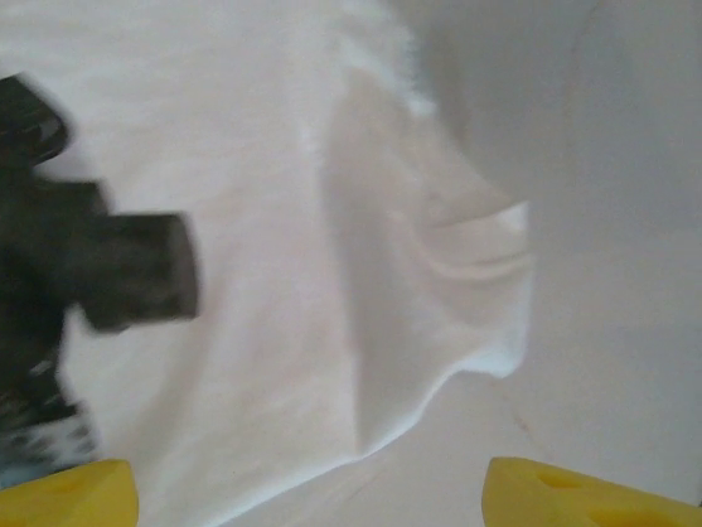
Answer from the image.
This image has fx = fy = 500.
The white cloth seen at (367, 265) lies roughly 13.2 centimeters from the fingertips.
